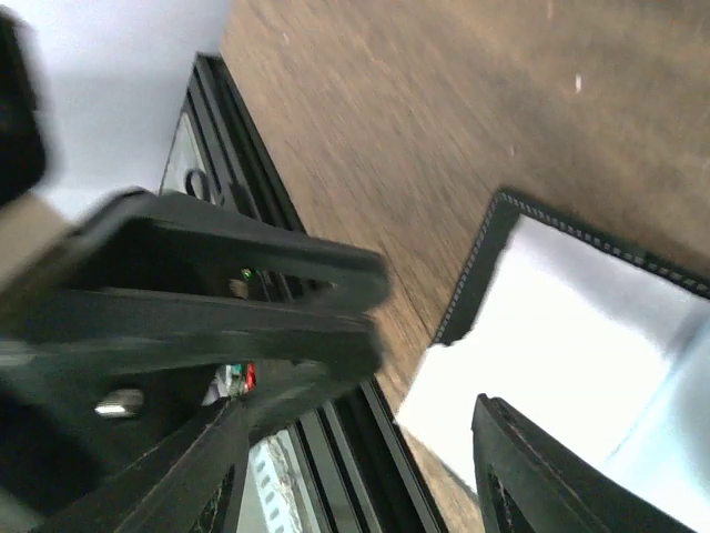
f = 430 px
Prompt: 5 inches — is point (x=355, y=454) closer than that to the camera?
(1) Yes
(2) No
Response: (2) No

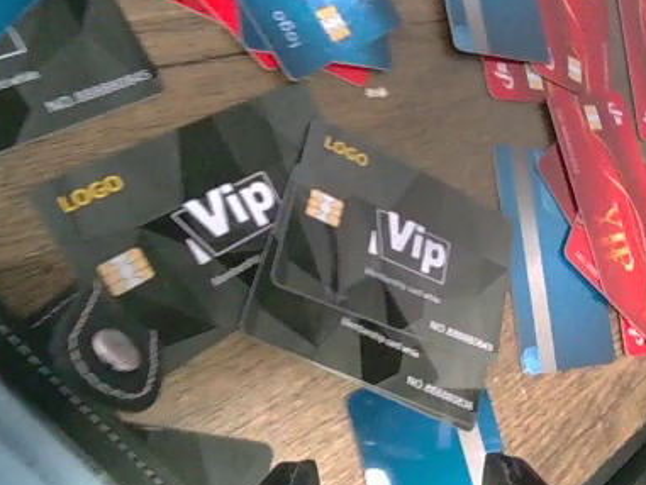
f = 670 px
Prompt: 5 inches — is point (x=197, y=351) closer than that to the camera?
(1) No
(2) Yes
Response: (1) No

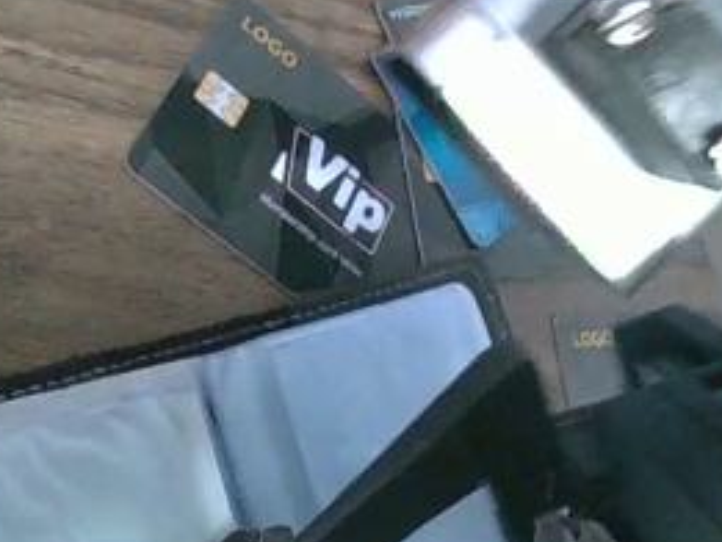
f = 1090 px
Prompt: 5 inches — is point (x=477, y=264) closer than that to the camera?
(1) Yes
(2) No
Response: (2) No

